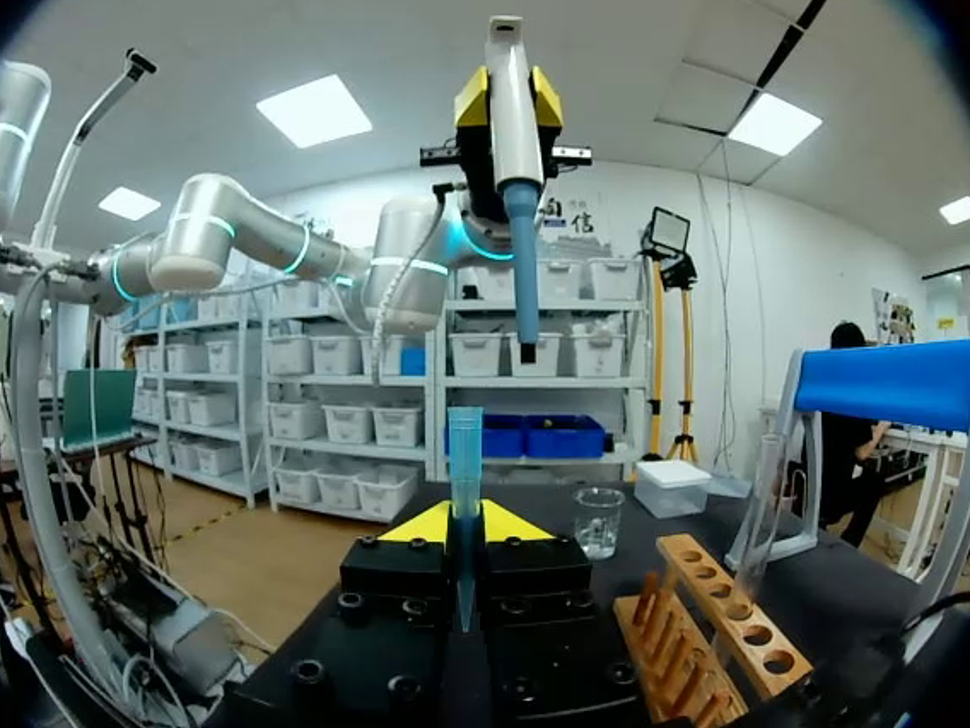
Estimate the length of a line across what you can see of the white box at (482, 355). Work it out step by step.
Physical size ≈ 24.8 cm
Opposite edges: (453, 355), (499, 355)
Apparent size = 499 - 453 = 46 px
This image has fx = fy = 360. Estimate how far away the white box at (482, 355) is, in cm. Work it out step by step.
Distance = focal length × physical size / apparent size = 360 × 24.8 / 46 = 194.1 cm
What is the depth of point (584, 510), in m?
0.404
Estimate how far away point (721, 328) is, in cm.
217.8
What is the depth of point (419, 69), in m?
1.430
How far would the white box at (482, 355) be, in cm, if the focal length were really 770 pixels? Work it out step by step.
Distance = focal length × physical size / apparent size = 770 × 24.8 / 46 = 415.1 cm
